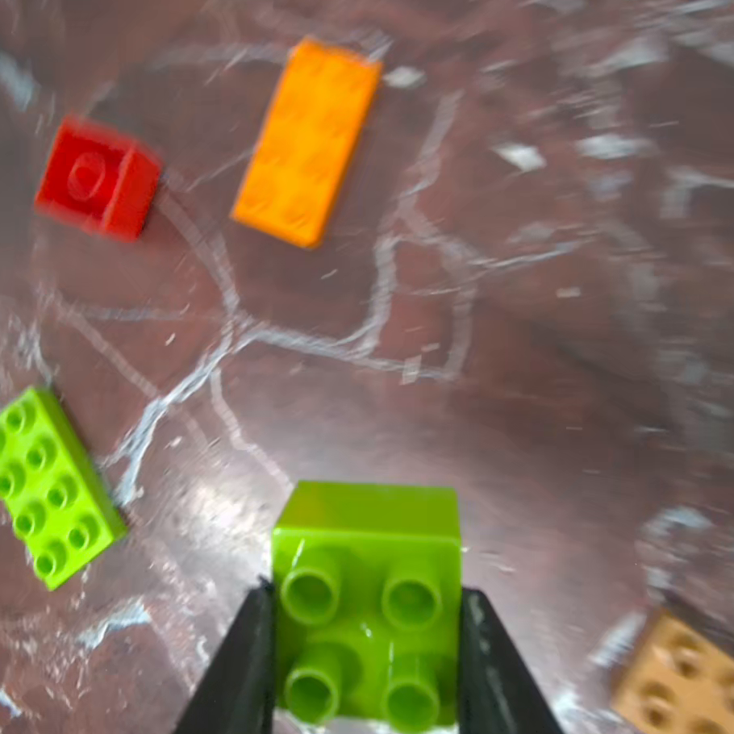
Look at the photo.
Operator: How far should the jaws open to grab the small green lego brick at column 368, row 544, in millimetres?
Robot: 29 millimetres.
